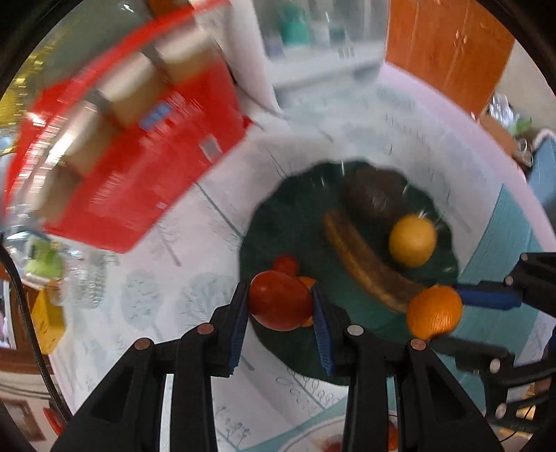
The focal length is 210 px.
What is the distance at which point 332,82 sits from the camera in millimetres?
276

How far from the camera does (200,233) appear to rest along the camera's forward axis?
25.9 cm

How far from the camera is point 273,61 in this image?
0.622 feet

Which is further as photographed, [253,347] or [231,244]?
[231,244]

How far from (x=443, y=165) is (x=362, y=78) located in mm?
214

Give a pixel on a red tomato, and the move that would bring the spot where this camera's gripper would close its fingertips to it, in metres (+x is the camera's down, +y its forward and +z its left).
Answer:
(280, 304), offset (0.000, -0.028, -0.002)

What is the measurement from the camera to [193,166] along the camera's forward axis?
25.4 centimetres

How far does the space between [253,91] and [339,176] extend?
0.640 feet

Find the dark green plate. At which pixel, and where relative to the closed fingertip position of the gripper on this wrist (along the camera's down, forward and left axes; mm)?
(288, 216), offset (-56, 101, -14)

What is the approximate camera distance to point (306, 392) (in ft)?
0.597

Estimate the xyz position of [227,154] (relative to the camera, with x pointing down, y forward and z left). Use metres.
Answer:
(-0.118, 0.291, 0.072)

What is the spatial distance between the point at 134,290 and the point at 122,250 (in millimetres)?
62

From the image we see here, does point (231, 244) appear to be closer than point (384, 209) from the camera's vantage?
No

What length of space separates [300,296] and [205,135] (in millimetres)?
220

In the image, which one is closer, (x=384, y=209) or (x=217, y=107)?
(x=384, y=209)

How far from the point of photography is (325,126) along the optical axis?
28.5 cm

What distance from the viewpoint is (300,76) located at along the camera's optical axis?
0.218 metres

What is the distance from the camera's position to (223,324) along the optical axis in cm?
8.3

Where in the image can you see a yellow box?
(47, 323)

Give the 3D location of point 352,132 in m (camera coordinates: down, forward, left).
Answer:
(-0.151, 0.275, -0.111)
